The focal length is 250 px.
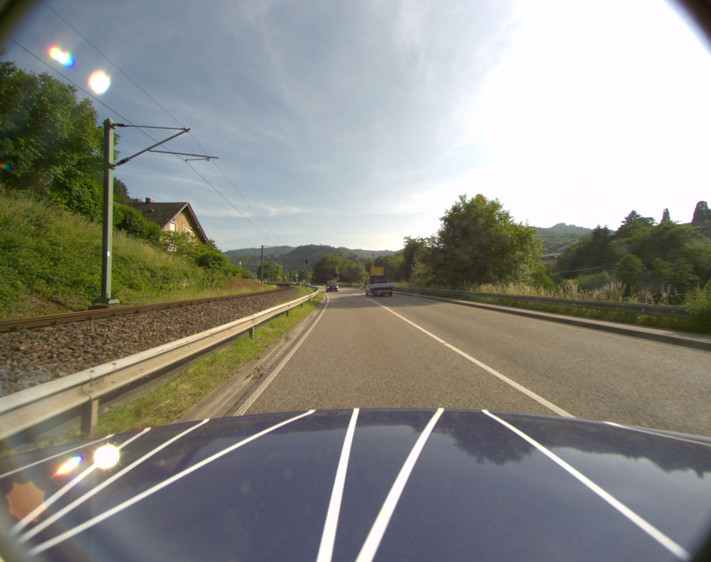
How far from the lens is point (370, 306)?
691 inches

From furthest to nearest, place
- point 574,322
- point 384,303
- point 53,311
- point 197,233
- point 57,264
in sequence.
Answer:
point 197,233 → point 384,303 → point 57,264 → point 53,311 → point 574,322

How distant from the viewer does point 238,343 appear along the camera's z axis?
638 centimetres

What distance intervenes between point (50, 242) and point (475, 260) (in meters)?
25.3

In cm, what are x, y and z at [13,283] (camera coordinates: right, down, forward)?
(-1236, -1, 899)

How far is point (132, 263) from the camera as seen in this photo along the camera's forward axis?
16702mm

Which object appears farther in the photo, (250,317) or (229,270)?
(229,270)

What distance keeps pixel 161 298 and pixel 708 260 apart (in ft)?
345

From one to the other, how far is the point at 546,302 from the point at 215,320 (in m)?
13.1

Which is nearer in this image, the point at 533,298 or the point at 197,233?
the point at 533,298

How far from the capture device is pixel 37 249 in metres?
10.8

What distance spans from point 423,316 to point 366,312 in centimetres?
343

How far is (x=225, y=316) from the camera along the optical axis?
9.02 meters

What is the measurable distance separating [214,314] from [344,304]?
37.0ft

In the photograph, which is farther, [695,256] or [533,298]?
[695,256]

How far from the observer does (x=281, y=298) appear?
19.0 meters

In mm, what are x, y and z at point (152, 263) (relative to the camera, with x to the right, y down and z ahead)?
(-15089, -1488, 18437)

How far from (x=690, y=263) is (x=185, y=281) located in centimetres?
10436

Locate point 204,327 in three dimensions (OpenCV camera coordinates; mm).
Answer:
(-4509, 1288, 7375)

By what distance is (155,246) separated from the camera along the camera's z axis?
24631mm

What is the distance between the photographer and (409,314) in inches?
500

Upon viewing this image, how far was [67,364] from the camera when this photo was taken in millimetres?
3889

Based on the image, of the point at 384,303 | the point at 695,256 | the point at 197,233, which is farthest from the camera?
the point at 695,256
